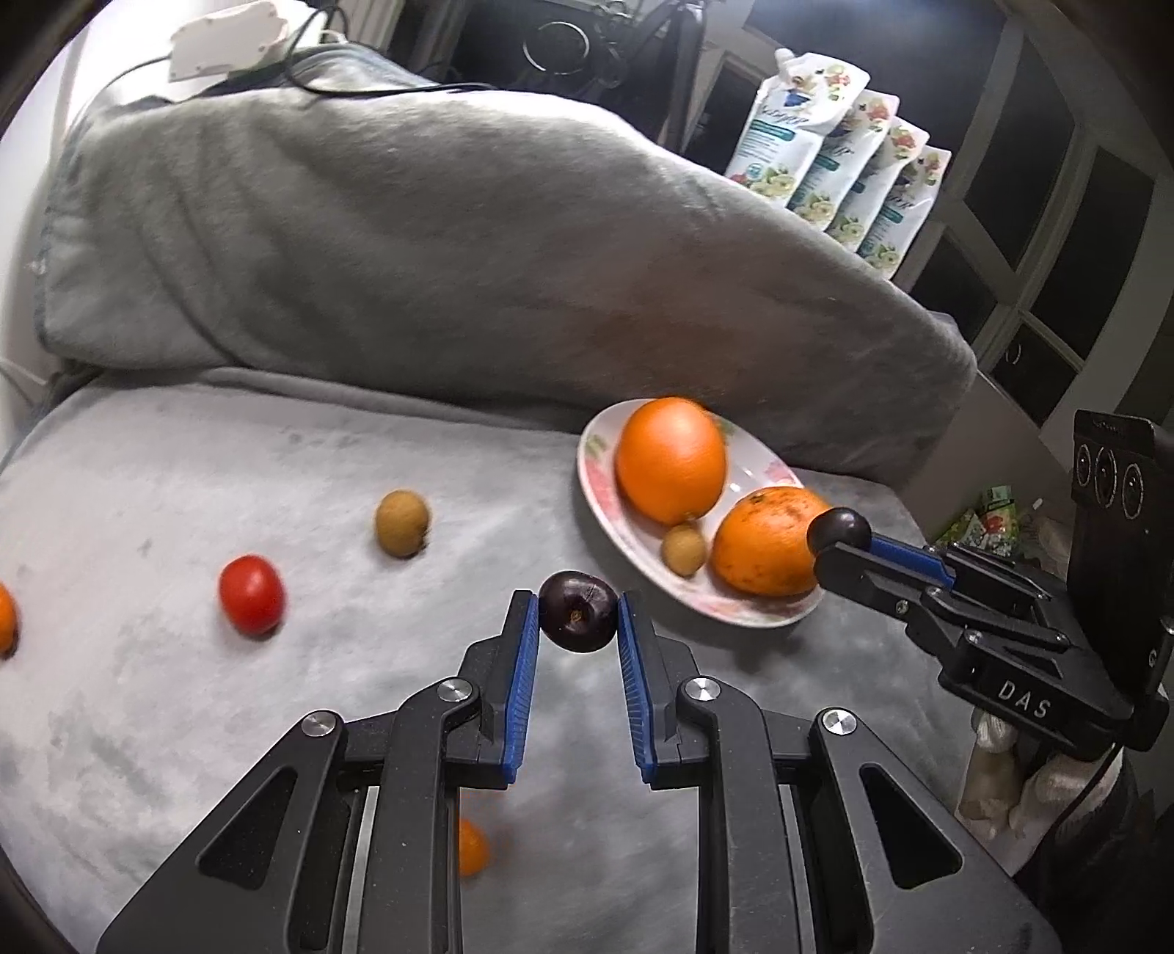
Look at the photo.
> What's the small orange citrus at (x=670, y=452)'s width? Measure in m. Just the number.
0.06
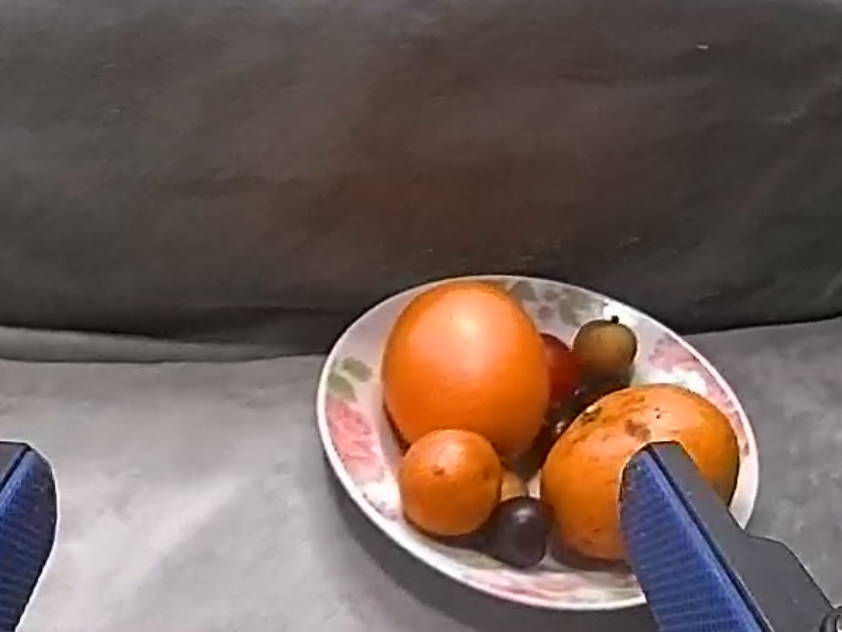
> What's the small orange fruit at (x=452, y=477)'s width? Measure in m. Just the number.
0.03
